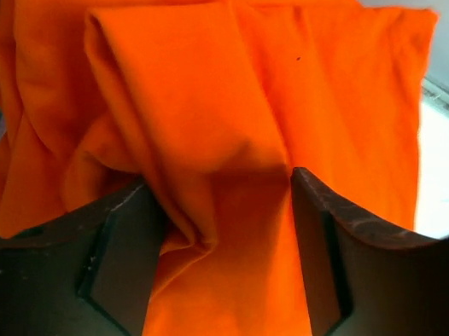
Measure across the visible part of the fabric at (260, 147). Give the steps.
Physical size ≈ 23.3 cm
Edge pixels: (5, 118), (417, 166)
Size in the image = √((417 - 5)² + (166 - 118)²) = 415 px
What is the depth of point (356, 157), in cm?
19.7
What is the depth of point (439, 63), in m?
0.325
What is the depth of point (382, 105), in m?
0.203
